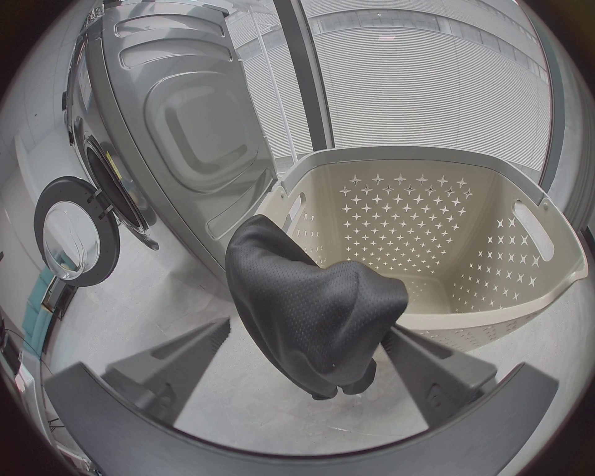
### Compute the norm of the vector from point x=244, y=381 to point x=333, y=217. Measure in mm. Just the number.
451

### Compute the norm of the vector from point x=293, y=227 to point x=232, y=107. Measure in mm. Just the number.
351

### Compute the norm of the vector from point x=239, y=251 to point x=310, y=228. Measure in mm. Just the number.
183

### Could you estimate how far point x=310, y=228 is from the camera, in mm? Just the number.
278

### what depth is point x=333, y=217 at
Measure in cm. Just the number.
32.9

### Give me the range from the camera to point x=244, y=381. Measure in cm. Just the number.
30.4

